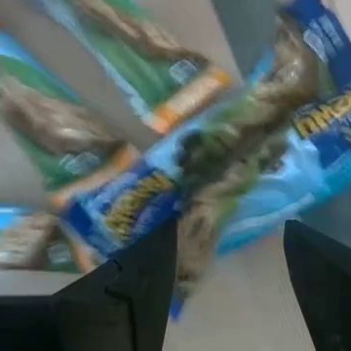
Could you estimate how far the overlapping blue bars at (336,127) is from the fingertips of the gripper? 2.0 in
